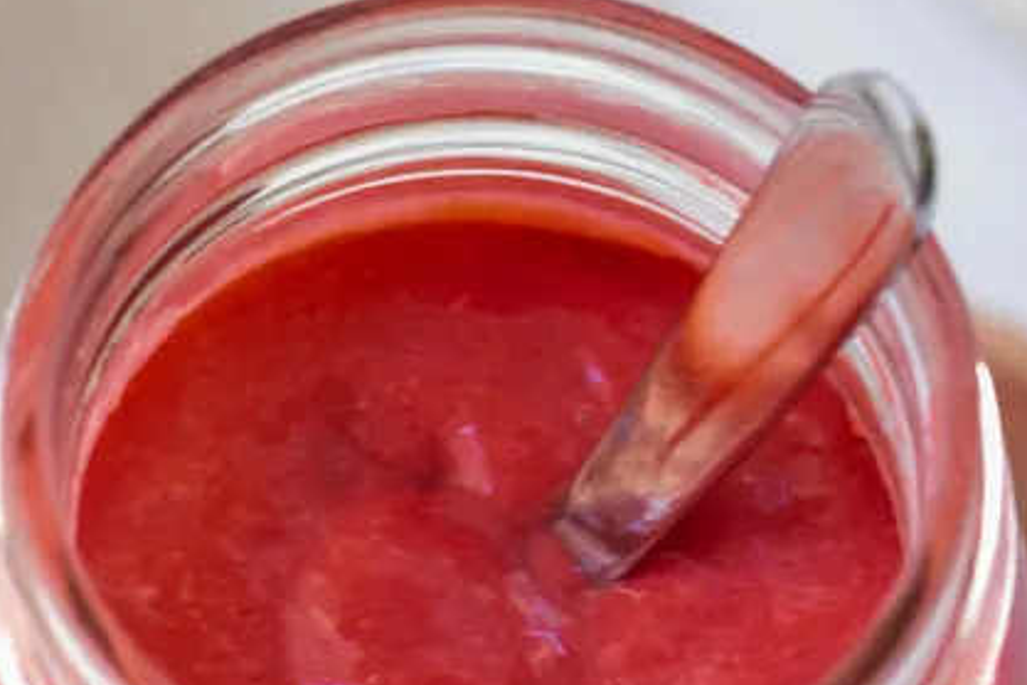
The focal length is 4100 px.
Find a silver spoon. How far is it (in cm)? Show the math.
Pixel: (759, 314)
Endpoints: (587, 575), (912, 102)
Apparent span = sqrt((912 - 587)^2 + (575 - 102)^2) = 574 px
Actual span: about 3.9 cm
Distance = focal length * actual span / apparent span = 4100 * 3.9 / 574 = 27.9 cm
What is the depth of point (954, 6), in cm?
41.9
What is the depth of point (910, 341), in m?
0.288
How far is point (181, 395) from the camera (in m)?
0.305
